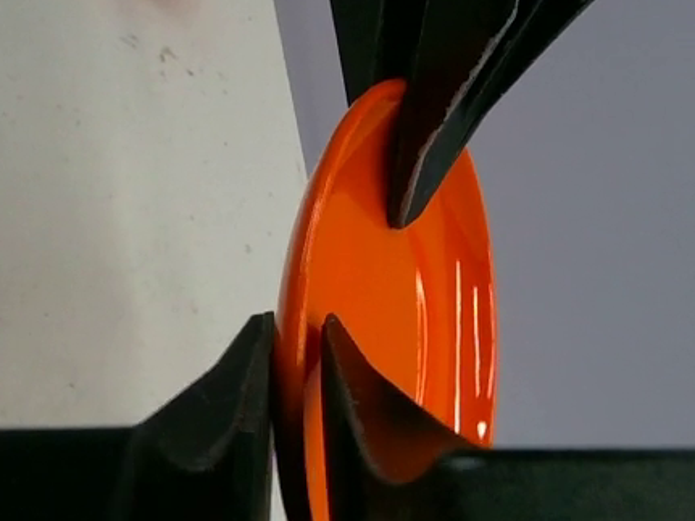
[INFO] the spot at pixel (628, 10) observed depth: 0.618 m
[INFO] the spot at pixel (358, 426) ↔ the spot at pixel (99, 31) distance: 0.441 m
[INFO] estimated 3D distance, the spot at pixel (60, 91) to the spot at pixel (628, 10): 0.524 m
[INFO] the spot at pixel (587, 171) compared to the spot at pixel (99, 31), nearer: The spot at pixel (99, 31)
[INFO] the spot at pixel (358, 426)-the spot at pixel (54, 137) closer to camera: The spot at pixel (358, 426)
[INFO] spatial distance the spot at pixel (54, 137) to the spot at pixel (587, 171): 0.492 m
[INFO] viewer distance to the spot at pixel (539, 352): 0.663 m
